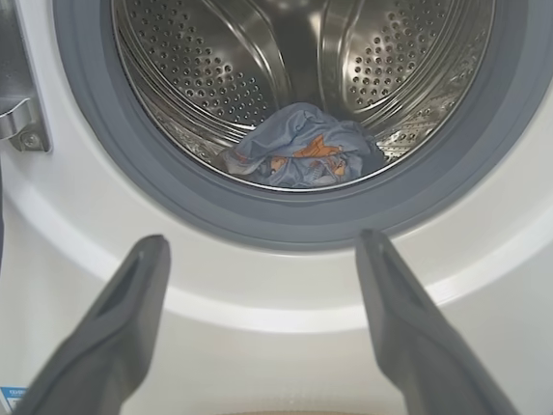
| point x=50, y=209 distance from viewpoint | 343 mm |
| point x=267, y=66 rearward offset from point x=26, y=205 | 244 mm |
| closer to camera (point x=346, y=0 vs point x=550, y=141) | point x=550, y=141 |
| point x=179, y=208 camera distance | 350 mm |
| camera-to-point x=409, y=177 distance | 366 mm |
